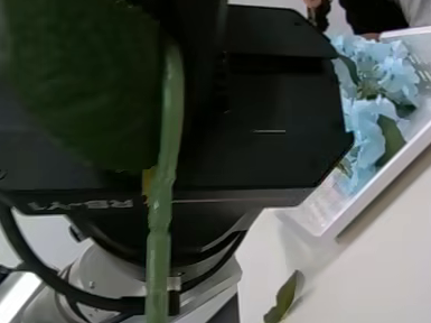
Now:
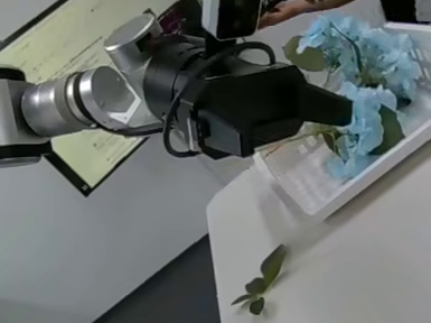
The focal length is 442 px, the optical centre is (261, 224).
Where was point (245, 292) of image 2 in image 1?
[263, 322]
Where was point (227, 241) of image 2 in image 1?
[251, 273]
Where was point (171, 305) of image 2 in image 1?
out of view
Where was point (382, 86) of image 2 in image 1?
[381, 96]
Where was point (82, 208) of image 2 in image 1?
hidden
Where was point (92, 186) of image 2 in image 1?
hidden
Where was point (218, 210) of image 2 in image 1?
[245, 243]
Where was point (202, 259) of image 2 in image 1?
hidden
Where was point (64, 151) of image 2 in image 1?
hidden
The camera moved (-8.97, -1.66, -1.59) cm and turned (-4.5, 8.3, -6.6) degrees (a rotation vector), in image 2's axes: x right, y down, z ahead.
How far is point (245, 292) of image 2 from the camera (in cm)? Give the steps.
In image 1: (263, 322)
Lens distortion: small
Corrected for the turn = (263, 322) rotated by (4.5, -8.3, 6.6) degrees = (190, 283)
Shift in x = 190 - 245 = -55 px
Pixels from centre = 190 - 261 = -71 px
Depth = (focal length · move right - pixels from centre · move ahead) / shift = (442 · (-8.97) - (-71) · (-1.59)) / (-55) = (-3964.74 - 112.89) / (-55) = -4077.63 / (-55) = 74.1 cm
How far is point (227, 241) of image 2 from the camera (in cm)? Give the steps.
In image 1: (251, 273)
Lens distortion: small
Corrected for the turn = (251, 273) rotated by (4.5, -8.3, 6.6) degrees = (183, 233)
Shift in x = 183 - 227 = -44 px
Pixels from centre = 183 - 261 = -78 px
Depth = (focal length · move right - pixels from centre · move ahead) / shift = (442 · (-8.97) - (-78) · (-1.59)) / (-44) = (-3964.74 - 124.02) / (-44) = -4088.76 / (-44) = 92.9 cm
